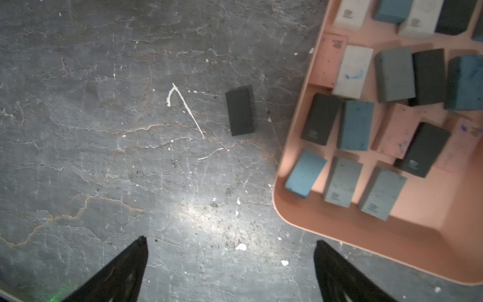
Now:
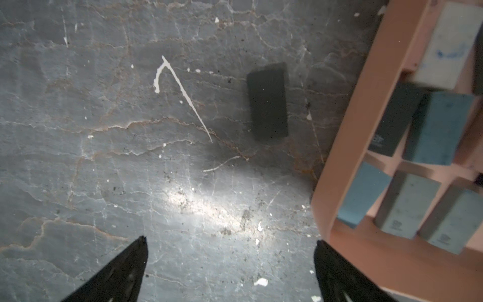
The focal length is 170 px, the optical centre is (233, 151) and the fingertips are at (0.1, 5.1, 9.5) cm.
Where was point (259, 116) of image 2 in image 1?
[234, 120]
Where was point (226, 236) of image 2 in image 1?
[214, 208]
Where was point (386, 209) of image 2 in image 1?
[327, 185]
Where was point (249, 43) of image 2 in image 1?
[227, 73]
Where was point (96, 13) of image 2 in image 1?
[134, 59]
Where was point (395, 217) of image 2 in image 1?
[333, 190]
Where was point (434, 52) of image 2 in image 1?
[343, 75]
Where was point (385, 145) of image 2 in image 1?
[319, 137]
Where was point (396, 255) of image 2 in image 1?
[339, 221]
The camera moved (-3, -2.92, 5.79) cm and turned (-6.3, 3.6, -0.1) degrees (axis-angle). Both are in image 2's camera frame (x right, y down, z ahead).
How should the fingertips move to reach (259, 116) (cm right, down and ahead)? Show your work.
Same point in image 1: (234, 120)
Lens distortion: small
With the camera's turn undone = (234, 120) rotated by (6.3, -3.6, 0.1) degrees = (223, 100)
Disparity in x = 223 − 259 = -36 px
Pixels from centre = 223 − 233 = -10 px
Depth = (focal length × move right − pixels from centre × move ahead) ÷ disparity = (170 × (-3) − (-10) × 5.79) ÷ (-36) = (-510 − (-57.9)) ÷ (-36) = -452.1 ÷ (-36) = 12.6 cm
Right of the camera ≈ 1.9 cm
Down from the camera ≈ -2.4 cm
From the fingertips = (right, down, depth) − fingertips = (1.9, -2.4, 12.6) − (0.1, 5.1, 9.5) = (1.8, -7.5, 3.1) cm
Between the fingers? no
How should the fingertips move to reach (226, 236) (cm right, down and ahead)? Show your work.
Same point in image 1: (214, 208)
Lens distortion: small
With the camera's turn undone = (214, 208) rotated by (6.3, -3.6, 0.1) degrees = (204, 188)
Disparity in y = 188 − 236 = -48 px
Pixels from centre = 188 − 151 = 37 px
Depth = (focal length × move down − pixels from centre × move ahead) ÷ disparity = (170 × (-2.92) − 37 × 5.79) ÷ (-48) = (-496.4 − 214.23) ÷ (-48) = -710.63 ÷ (-48) = 14.8 cm
Right of the camera ≈ -0.6 cm
Down from the camera ≈ 7.0 cm
From the fingertips = (right, down, depth) − fingertips = (-0.6, 7.0, 14.8) − (0.1, 5.1, 9.5) = (-0.7, 1.9, 5.3) cm
Between the fingers? no
